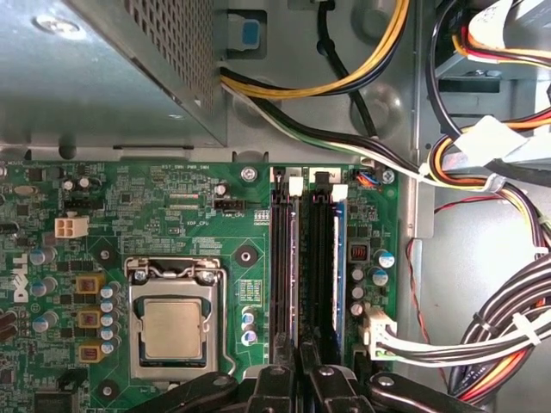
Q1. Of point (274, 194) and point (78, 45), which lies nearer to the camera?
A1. Point (78, 45).

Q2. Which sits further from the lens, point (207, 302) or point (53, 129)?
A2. Point (207, 302).

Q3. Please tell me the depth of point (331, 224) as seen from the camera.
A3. 16.7 centimeters.

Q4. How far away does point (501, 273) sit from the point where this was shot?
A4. 19.7 centimeters.

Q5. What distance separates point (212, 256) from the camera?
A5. 18.2 centimeters.

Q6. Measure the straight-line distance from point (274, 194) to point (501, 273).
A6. 14.1 centimeters.

